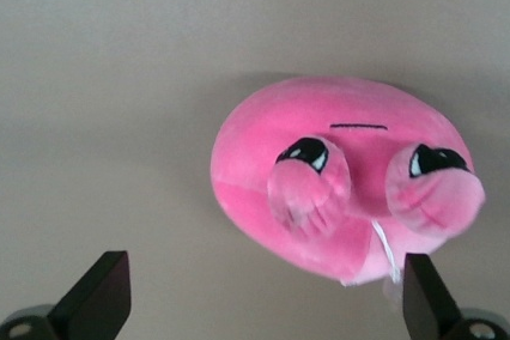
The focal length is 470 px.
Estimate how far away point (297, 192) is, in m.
0.225
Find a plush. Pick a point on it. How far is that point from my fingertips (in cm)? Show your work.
Where the fingertips would meet: pixel (266, 279), depth ≈ 16.4 cm
Plush: pixel (344, 174), depth ≈ 24.0 cm
Forward = object depth − fingertip depth = 24.0 − 16.4 = 7.6 cm
Right of the fingertips ≈ 3.5 cm
Down from the fingertips ≈ -2.6 cm
Distance = √(forward² + right² + down²) = √(7.6² + 3.5² + (-2.6)²) = 8.8 cm
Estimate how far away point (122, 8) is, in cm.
39.9
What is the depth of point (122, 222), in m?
0.427
